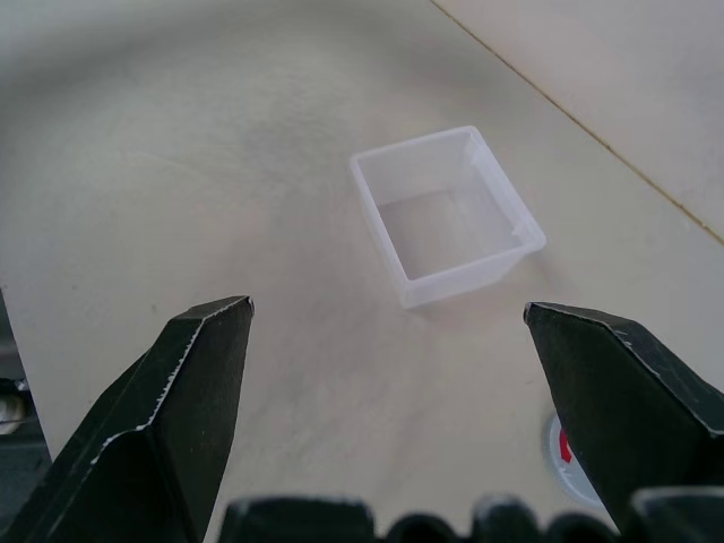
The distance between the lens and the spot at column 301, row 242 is 26.5 cm.
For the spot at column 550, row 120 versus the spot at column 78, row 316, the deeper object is the spot at column 550, row 120.
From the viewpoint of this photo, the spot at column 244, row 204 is 27.9 cm away.
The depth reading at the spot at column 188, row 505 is 6.5 cm.
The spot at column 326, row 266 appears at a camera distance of 25.6 cm.
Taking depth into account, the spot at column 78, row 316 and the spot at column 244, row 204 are 11.2 cm apart.
